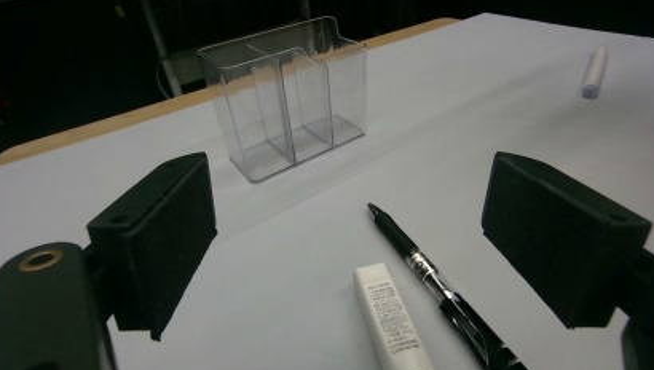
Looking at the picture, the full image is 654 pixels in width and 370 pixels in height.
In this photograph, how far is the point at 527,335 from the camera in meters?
0.177

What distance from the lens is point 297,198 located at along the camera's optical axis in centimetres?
28.0

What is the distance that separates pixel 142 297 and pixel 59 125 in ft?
7.014

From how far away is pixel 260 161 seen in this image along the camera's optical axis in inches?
11.60

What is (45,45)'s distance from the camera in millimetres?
1529

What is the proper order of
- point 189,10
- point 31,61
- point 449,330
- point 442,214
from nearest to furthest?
point 449,330, point 442,214, point 31,61, point 189,10

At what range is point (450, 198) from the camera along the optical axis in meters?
0.264

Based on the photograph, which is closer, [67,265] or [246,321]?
[67,265]

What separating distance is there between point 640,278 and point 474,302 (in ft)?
0.459

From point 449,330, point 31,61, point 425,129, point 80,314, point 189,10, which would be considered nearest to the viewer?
point 80,314

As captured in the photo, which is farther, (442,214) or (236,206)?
(236,206)

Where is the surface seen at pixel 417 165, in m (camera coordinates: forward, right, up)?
(0.301, 0.078, 0.017)

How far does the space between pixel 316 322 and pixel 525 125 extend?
0.919 feet

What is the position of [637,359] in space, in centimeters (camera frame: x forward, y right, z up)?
(6.1, 5.5, -3.1)

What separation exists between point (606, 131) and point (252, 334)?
0.347 meters

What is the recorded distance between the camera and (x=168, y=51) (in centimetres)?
160.7

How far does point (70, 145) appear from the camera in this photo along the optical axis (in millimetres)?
392

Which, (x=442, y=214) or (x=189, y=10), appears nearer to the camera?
(x=442, y=214)

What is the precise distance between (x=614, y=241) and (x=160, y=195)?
0.093m

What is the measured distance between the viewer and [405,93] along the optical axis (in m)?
0.417

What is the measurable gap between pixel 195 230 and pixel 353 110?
25.5 cm

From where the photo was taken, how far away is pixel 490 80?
16.71 inches

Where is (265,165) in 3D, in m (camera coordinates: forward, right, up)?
(0.298, -0.053, 0.017)
